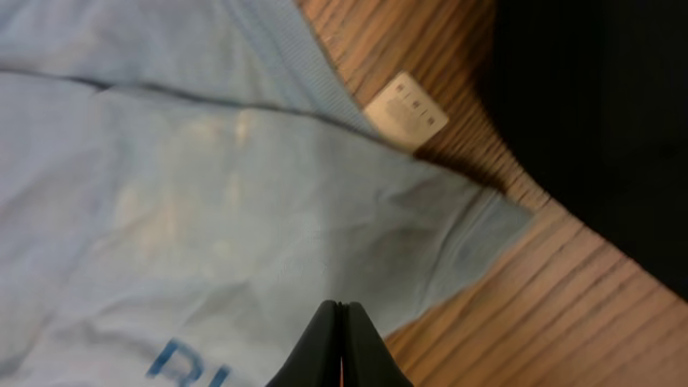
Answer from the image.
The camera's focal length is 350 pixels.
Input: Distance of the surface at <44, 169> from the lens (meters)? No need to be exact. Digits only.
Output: 0.17
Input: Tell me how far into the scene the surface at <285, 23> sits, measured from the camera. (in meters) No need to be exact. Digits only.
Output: 0.13
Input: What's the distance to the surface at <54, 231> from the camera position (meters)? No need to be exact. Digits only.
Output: 0.18
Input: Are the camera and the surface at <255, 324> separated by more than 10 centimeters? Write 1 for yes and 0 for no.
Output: 1
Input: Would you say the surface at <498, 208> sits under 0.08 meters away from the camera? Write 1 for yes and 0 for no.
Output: 0
